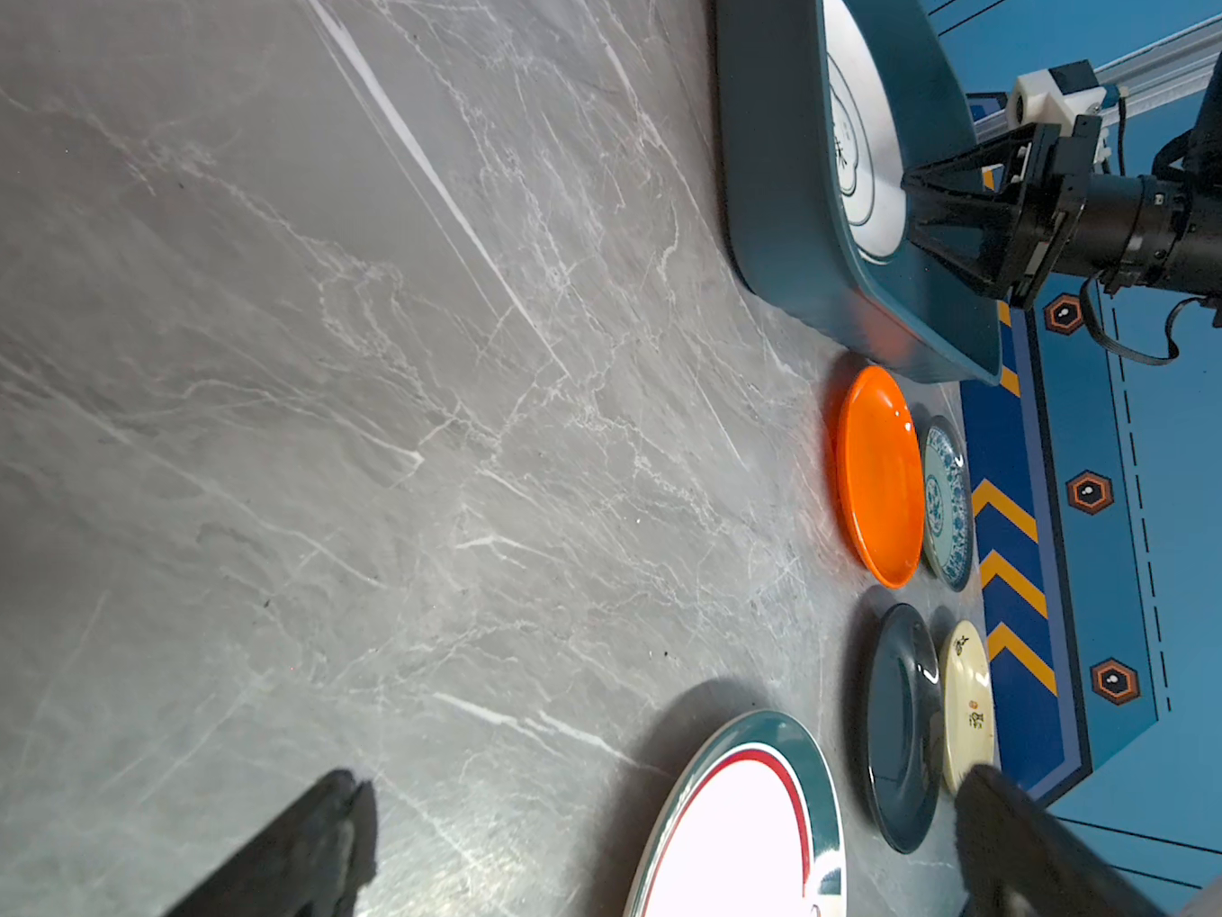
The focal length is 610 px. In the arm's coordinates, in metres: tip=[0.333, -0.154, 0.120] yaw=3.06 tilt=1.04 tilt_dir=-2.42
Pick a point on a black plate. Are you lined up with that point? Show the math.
Black plate: pixel (903, 683)
Where the gripper would land if lowered vertically: (348, 720)
Offset right in the image ≈ 0.401 m
Offset up in the image ≈ -0.032 m, after correcting for the viewing angle (in raw pixels, the point is above the landing spot)
Image right, in the arm's axes = (cos(yaw), sin(yaw)) = (cos(3.06), sin(3.06)) = (-0.997, 0.082)
Image up, in the arm's axes = (-sin(yaw), cos(yaw)) = (-0.082, -0.997)
Move = offset right × image right + offset up × image up = 0.401 × (-0.997, 0.082) + (-0.032) × (-0.082, -0.997) = (-0.397, 0.065) m
New position = tip + move = (0.333, -0.154) + (-0.397, 0.065) = (-0.064, -0.089) m
Length of the move = √((-0.397)² + 0.065²) = 0.402 m
Lined up (within 0.02 m)? 0.402 ≥ 0.02, so no
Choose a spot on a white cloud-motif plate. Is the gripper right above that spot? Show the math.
White cloud-motif plate: pixel (735, 912)
Where the gripper would land if lowered vertically: (348, 720)
Offset right in the image ≈ 0.182 m
Offset up in the image ≈ -0.105 m
Image right, in the arm's axes = (cos(yaw), sin(yaw)) = (cos(3.06), sin(3.06)) = (-0.997, 0.082)
Image up, in the arm's axes = (-sin(yaw), cos(yaw)) = (-0.082, -0.997)
Move = offset right × image right + offset up × image up = 0.182 × (-0.997, 0.082) + (-0.105) × (-0.082, -0.997) = (-0.173, 0.120) m
New position = tip + move = (0.333, -0.154) + (-0.173, 0.120) = (0.160, -0.034) m
Length of the move = √((-0.173)² + 0.120²) = 0.211 m
Lined up (within 0.02 m)? 0.211 ≥ 0.02, so no
